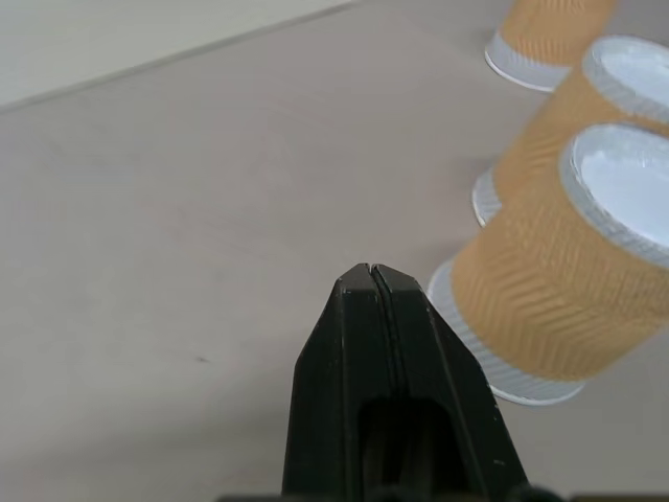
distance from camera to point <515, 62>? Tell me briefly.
The image puts point <515, 62> at a depth of 0.288 m.
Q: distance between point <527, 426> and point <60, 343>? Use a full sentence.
Measured point to point, point <527, 426> and point <60, 343> are 0.168 m apart.
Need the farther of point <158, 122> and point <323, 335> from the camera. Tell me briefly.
For point <158, 122> versus point <323, 335>, the deeper object is point <158, 122>.
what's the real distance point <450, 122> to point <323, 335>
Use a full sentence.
A string stretched from point <450, 122> to point <323, 335> would measure 0.215 m.
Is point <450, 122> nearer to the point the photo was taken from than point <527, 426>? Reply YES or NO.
NO
